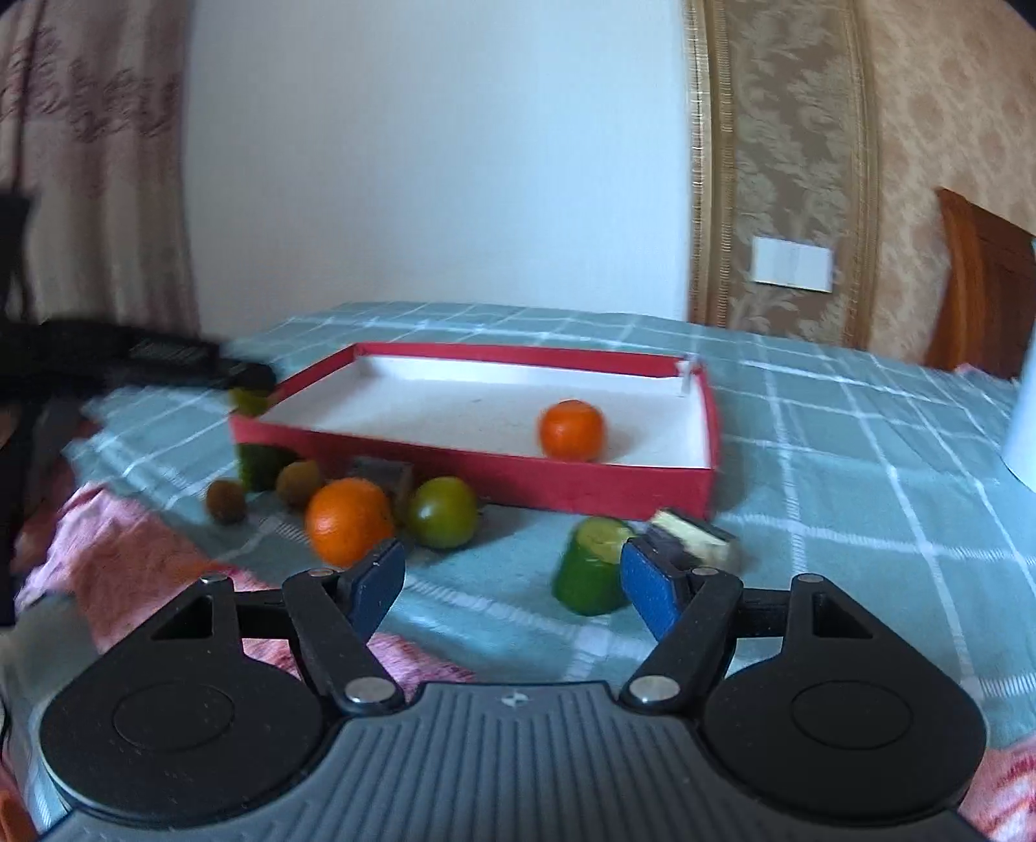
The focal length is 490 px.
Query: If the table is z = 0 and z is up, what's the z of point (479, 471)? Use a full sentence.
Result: Point (479, 471) is 0.023 m above the table.
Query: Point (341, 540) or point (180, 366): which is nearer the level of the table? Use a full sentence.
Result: Of point (341, 540) and point (180, 366), point (341, 540) is lower.
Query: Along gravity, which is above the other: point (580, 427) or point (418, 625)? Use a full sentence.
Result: Of point (580, 427) and point (418, 625), point (580, 427) is higher.
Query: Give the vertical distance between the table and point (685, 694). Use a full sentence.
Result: Relative to the table, the height of point (685, 694) is 0.094 m.
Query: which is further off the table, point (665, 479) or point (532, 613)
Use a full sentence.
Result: Of point (665, 479) and point (532, 613), point (665, 479) is higher.
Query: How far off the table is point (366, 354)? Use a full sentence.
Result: Relative to the table, the height of point (366, 354) is 0.023 m.
